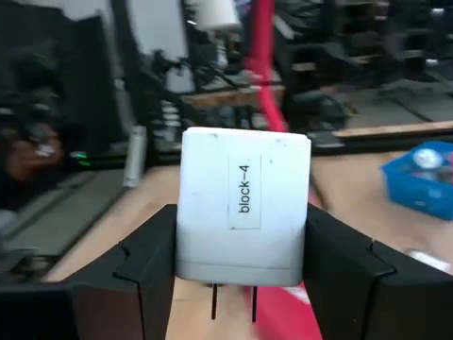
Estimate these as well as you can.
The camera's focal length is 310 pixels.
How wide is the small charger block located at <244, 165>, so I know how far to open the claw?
4 cm
